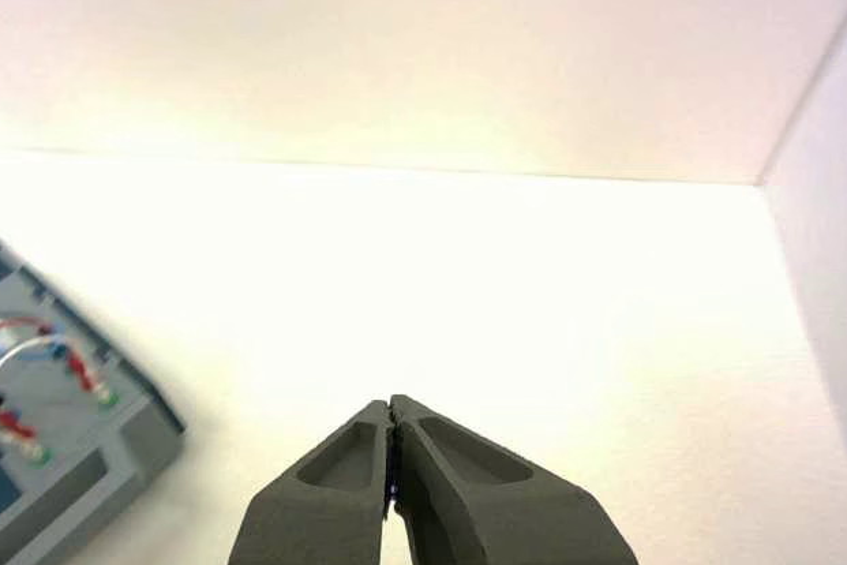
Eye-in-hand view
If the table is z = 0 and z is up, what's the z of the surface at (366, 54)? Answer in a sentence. Relative to the table, the height of the surface at (366, 54) is 5.6 inches.
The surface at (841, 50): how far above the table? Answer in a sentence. Measured up from the table, the surface at (841, 50) is at 6.2 inches.
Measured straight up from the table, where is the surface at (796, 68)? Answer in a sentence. Relative to the table, the height of the surface at (796, 68) is 5.3 inches.
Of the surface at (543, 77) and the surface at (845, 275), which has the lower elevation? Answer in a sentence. Of the surface at (543, 77) and the surface at (845, 275), the surface at (845, 275) is lower.
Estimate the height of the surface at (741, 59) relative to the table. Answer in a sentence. Relative to the table, the height of the surface at (741, 59) is 5.7 inches.
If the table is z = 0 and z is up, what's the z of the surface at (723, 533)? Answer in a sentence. The surface at (723, 533) is 0.0 inches above the table.
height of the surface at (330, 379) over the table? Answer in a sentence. The surface at (330, 379) is 0.0 inches above the table.
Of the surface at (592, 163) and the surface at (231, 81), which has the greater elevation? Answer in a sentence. The one that's higher is the surface at (231, 81).
